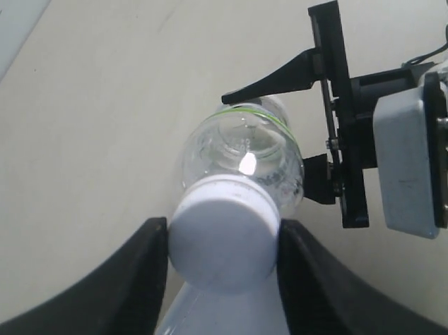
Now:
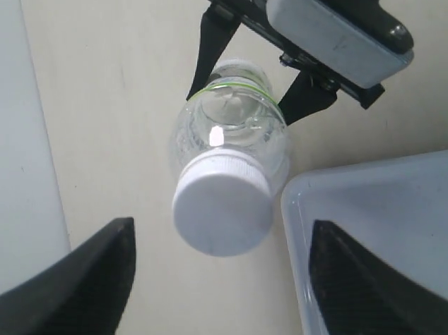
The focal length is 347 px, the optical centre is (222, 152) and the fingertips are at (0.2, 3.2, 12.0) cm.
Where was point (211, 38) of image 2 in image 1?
[293, 75]
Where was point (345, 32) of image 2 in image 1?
[423, 178]
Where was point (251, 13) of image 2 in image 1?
[340, 85]
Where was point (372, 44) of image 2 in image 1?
[429, 203]
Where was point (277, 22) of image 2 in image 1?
[380, 123]
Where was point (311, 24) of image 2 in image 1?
[405, 150]
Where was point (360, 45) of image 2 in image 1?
[419, 196]
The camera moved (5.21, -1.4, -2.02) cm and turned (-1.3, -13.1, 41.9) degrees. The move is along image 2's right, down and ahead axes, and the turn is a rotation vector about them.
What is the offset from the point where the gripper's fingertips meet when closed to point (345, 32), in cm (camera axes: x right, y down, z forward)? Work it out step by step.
Match in image 1: (423, 178)
Lens distortion: small
Without the rotation = (423, 178) rotated by (1.3, 13.1, -41.9) degrees = (495, -23)
Shift in x = 495 - 345 = 150 px
Pixels from centre = 495 - 222 = 273 px
Depth = (focal length * move right - pixels from centre * move ahead) / shift = (347 * 5.21 - 273 * (-2.02)) / 150 = (1807.87 - (-551.46)) / 150 = 2359.33 / 150 = 15.7 cm
Right of the camera = (x - centre x) * depth / focal length = (345 - 222) * 15.7 / 347 = 5.6 cm
Down from the camera = (y - centre y) * depth / focal length = (32 - 152) * 15.7 / 347 = -5.4 cm
From the fingertips = (right, down, depth) - fingertips = (5.6, -5.4, 15.7) - (0.2, 3.2, 12.0) = (5.4, -8.6, 3.7) cm
Is that point where the fingertips would close? no
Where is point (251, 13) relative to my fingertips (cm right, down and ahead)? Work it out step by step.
Match in image 1: (340, 85)
Lens distortion: small
Without the rotation = (340, 85) rotated by (1.3, 13.1, -41.9) degrees = (342, -26)
Shift in x = 342 - 251 = 91 px
Pixels from centre = 342 - 222 = 120 px
Depth = (focal length * move right - pixels from centre * move ahead) / shift = (347 * 5.21 - 120 * (-2.02)) / 91 = (1807.87 - (-242.4)) / 91 = 2050.27 / 91 = 22.5 cm
Right of the camera = (x - centre x) * depth / focal length = (251 - 222) * 22.5 / 347 = 1.9 cm
Down from the camera = (y - centre y) * depth / focal length = (13 - 152) * 22.5 / 347 = -9.0 cm
From the fingertips = (right, down, depth) - fingertips = (1.9, -9.0, 22.5) - (0.2, 3.2, 12.0) = (1.7, -12.2, 10.5) cm
Is that point where the fingertips would close? no
